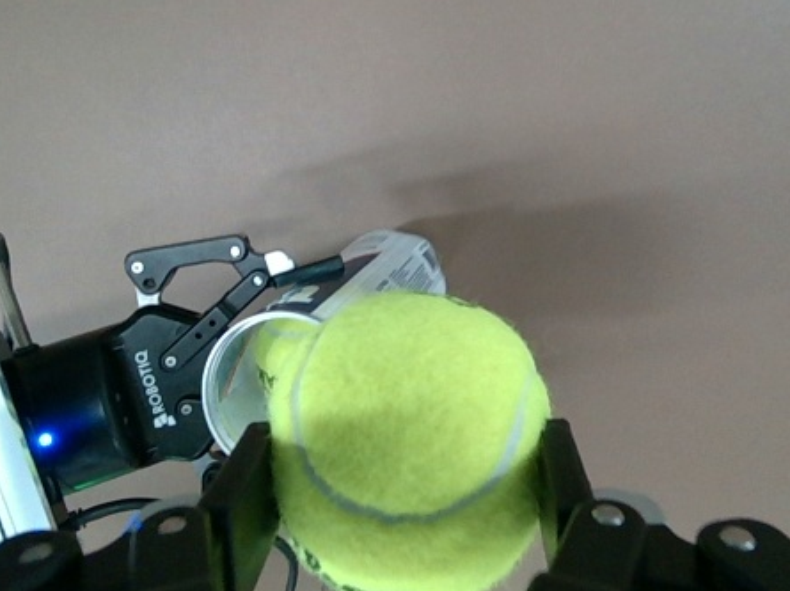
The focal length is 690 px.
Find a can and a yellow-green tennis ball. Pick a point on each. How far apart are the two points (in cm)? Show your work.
Can: at (384, 260), depth ≈ 38.9 cm
Yellow-green tennis ball: at (410, 410), depth ≈ 13.3 cm
Gap across the image ≈ 3.1 cm
Depth gap = 38.9 - 13.3 = 25.6 cm
Straight-line distance = √(gap across the image² + depth gap²) = √(3.1² + 25.6²) = 25.8 cm
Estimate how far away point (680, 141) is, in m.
0.429
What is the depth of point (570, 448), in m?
0.142
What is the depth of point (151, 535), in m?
0.110
